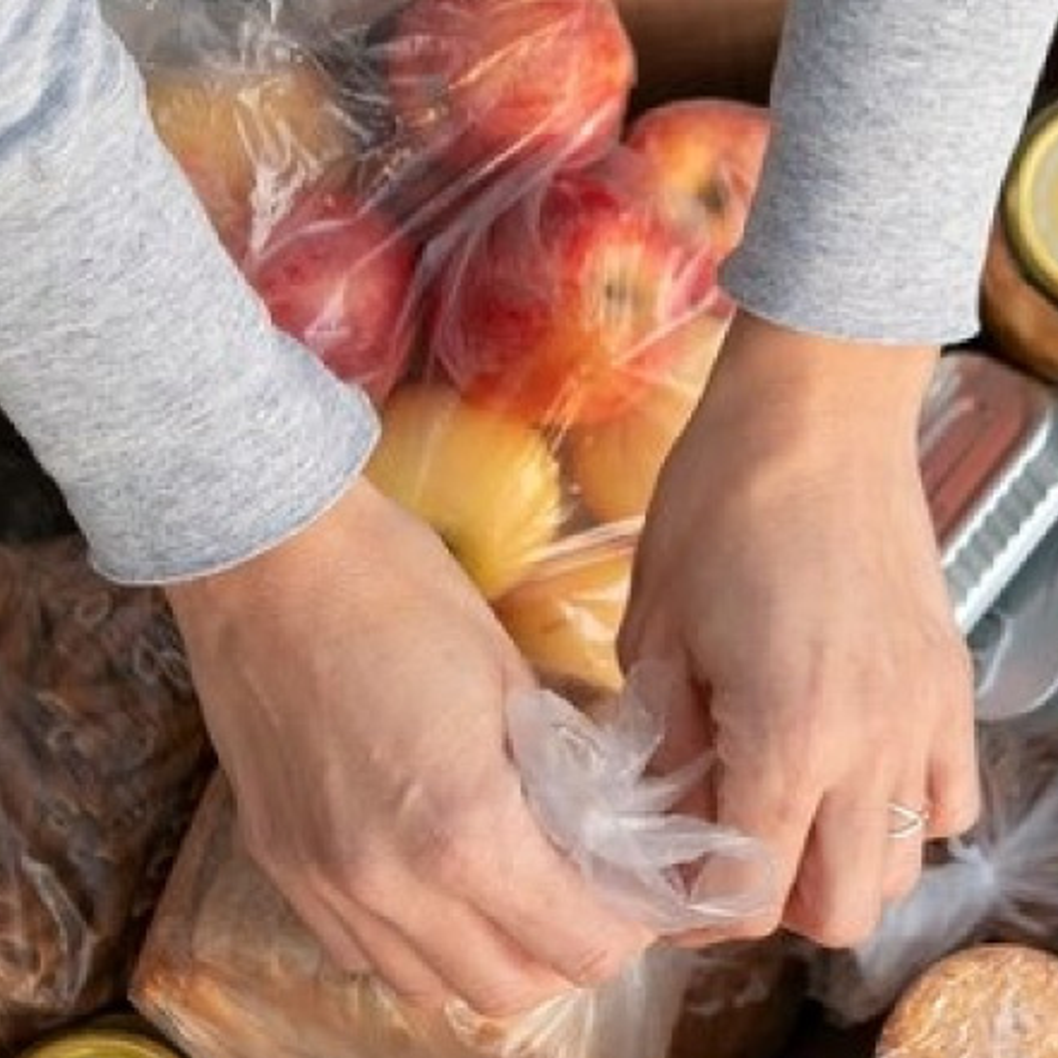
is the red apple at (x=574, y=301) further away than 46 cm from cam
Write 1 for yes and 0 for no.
1

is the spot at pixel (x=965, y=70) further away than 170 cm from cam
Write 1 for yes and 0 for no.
0

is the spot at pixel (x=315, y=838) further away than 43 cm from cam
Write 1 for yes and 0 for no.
1

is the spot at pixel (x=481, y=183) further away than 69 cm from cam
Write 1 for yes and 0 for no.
1

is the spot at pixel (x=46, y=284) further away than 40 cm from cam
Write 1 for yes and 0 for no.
1

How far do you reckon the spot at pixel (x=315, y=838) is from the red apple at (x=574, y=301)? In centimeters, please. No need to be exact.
Just about 20 cm.

